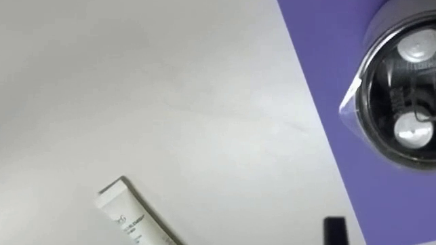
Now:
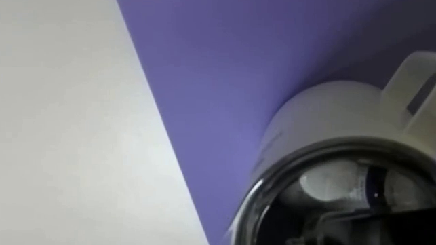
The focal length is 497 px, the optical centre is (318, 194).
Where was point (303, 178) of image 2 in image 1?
[399, 45]
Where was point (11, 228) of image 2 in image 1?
[181, 123]
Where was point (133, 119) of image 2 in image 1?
[266, 32]
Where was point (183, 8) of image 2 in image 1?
out of view
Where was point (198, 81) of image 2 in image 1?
out of view
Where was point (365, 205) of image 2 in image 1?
out of view
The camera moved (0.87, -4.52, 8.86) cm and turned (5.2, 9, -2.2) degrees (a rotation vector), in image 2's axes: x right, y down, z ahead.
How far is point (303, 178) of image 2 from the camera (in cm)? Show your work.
In image 1: (399, 45)
Lens distortion: small
With the camera's turn undone = (399, 45) rotated by (-5.2, -9, 2.2) degrees = (324, 96)
Disparity in y = 96 - 178 = -82 px
Pixels from centre = 96 - 194 = -98 px
Depth = (focal length * move down - pixels from centre * move ahead) / disparity = (497 * (-4.52) - (-98) * 8.86) / (-82) = (-2246.44 - (-868.28)) / (-82) = -1378.16 / (-82) = 16.8 cm
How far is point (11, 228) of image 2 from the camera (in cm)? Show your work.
In image 1: (181, 123)
Lens distortion: small
With the camera's turn undone = (181, 123) rotated by (-5.2, -9, 2.2) degrees = (96, 159)
Disparity in x = 96 - 11 = 85 px
Pixels from centre = 96 - 318 = -222 px
Depth = (focal length * move right - pixels from centre * move ahead) / disparity = (497 * 0.87 - (-222) * 8.86) / 85 = (432.39 - (-1966.92)) / 85 = 2399.31 / 85 = 28.2 cm
